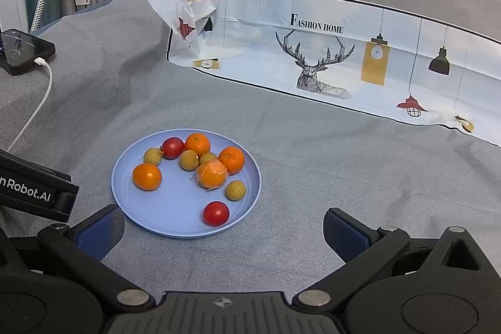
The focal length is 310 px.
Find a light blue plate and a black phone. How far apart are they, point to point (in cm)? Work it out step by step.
Light blue plate: pixel (170, 209), depth ≈ 37.5 cm
Black phone: pixel (13, 50), depth ≈ 35.3 cm
Offset in the image plane ≈ 31.8 cm
Depth offset = 37.5 − 35.3 = 2.2 cm
Straight-line distance = √(offset in the image plane² + depth offset²) = √(31.8² + 2.2²) = 31.9 cm
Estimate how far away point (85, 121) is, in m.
0.440
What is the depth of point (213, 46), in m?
0.755
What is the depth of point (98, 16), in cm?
49.1
